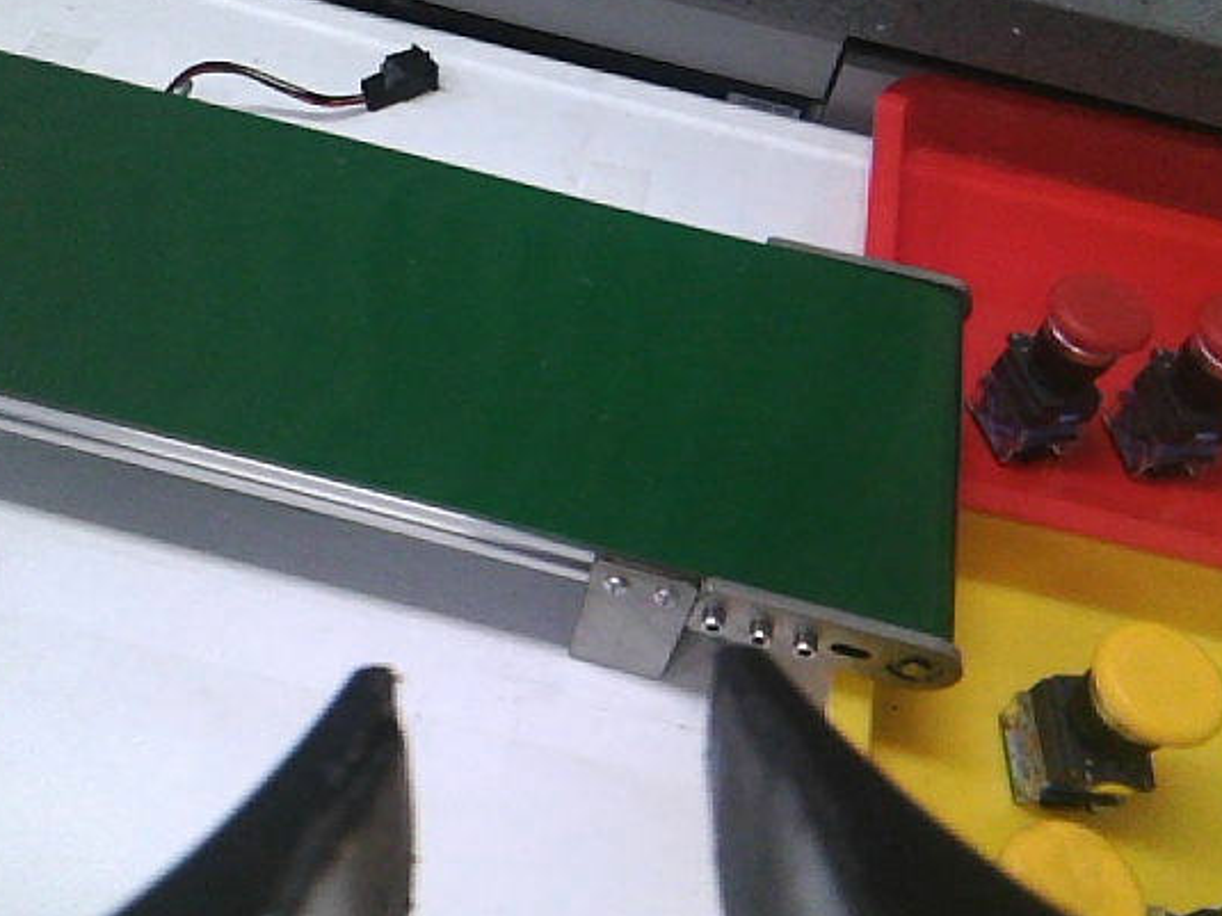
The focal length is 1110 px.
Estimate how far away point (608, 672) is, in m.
0.40
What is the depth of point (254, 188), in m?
0.42
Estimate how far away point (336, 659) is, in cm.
39.1
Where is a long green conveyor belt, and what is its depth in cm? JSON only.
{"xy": [702, 405], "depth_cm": 38.0}
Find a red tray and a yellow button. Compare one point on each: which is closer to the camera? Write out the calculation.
Red tray: pixel (1013, 193), depth ≈ 55.7 cm
Yellow button: pixel (1159, 688), depth ≈ 32.7 cm
Comparison: 32.7 < 55.7
Closer to the camera: yellow button
